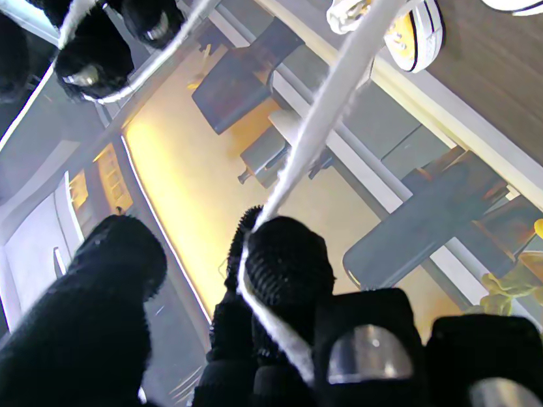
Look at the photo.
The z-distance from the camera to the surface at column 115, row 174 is 85.3 cm.
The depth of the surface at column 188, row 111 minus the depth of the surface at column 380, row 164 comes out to 24.8 cm.
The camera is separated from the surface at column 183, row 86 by 80.3 cm.
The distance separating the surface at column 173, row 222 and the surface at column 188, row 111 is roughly 23.5 cm.
